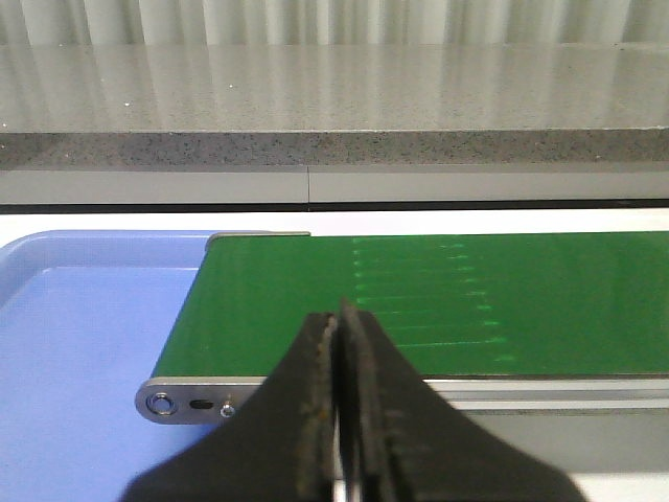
What's the approach distance from the fingertips to the green conveyor belt seen at (518,303)? Tell me briefly.
17.6 centimeters in the pointing direction.
Looking at this frame, how far are the fingertips from the blue tray seen at (91,300)? Answer in a sentence.
It measures 37.1 centimeters.
Must the end effector translate rightward to align with the green conveyor belt seen at (518,303)?
Yes
